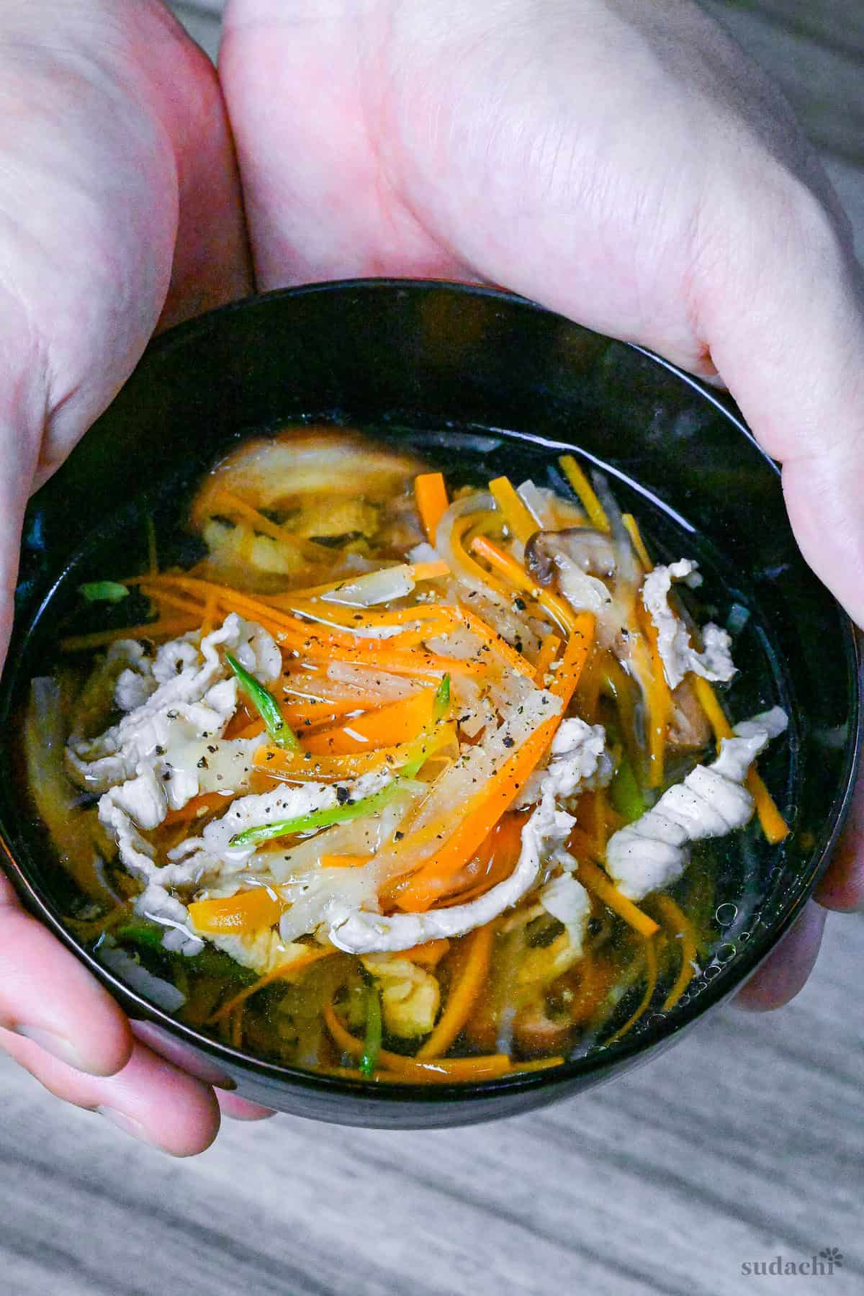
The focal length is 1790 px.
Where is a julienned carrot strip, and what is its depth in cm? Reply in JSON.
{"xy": [494, 787], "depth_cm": 26.6}
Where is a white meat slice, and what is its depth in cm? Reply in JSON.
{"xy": [461, 915], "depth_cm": 26.1}
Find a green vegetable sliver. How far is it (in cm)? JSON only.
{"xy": [319, 818], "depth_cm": 26.4}
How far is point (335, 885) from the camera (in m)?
0.262
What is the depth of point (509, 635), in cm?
28.7
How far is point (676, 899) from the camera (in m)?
0.275
